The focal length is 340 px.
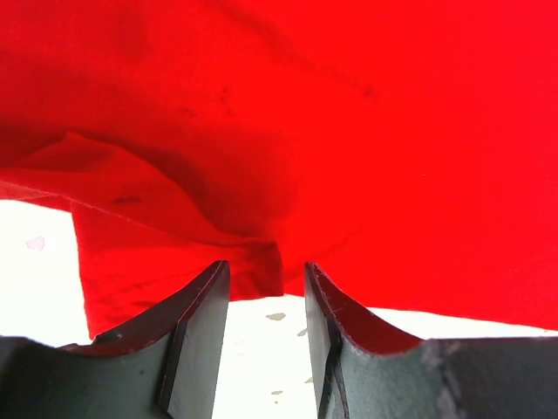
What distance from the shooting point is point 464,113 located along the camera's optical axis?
6.48 inches

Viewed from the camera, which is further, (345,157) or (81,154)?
(345,157)

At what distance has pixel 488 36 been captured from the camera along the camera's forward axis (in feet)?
0.485

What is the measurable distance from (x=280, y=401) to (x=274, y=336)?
73mm

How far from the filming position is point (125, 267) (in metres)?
0.168

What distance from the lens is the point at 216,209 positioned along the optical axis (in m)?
0.168

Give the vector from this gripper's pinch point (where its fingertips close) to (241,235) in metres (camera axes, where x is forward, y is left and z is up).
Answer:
(0.029, 0.015, 0.012)

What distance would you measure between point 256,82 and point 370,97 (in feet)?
0.170

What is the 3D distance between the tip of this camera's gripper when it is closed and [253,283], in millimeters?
41

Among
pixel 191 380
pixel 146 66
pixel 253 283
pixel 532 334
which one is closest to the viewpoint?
pixel 191 380

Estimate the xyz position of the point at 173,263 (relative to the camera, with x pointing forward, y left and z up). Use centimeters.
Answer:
(17.1, 5.6, -2.6)

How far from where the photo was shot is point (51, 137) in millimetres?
140

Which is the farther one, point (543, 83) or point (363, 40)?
point (543, 83)

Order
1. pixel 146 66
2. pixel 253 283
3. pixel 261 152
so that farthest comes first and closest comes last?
1. pixel 253 283
2. pixel 261 152
3. pixel 146 66

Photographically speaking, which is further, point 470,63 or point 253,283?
point 253,283

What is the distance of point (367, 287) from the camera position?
0.212m

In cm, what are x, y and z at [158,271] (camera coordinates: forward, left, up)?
(17.1, 6.4, -3.0)

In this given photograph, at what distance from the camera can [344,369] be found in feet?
0.198

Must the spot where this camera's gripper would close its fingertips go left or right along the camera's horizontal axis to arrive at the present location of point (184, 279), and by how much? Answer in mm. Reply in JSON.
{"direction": "left", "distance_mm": 44}

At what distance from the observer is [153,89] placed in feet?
0.454

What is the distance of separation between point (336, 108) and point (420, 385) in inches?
5.33

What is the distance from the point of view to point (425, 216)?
0.631 ft

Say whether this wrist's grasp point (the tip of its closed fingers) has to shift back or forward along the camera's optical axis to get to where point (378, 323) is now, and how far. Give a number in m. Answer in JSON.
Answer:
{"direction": "back", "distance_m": 0.066}

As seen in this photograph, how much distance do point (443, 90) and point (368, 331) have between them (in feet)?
0.423

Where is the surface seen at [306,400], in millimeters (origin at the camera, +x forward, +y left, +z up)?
(264, -17, -147)

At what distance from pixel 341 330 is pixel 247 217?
105 millimetres

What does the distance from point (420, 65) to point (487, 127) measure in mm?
53
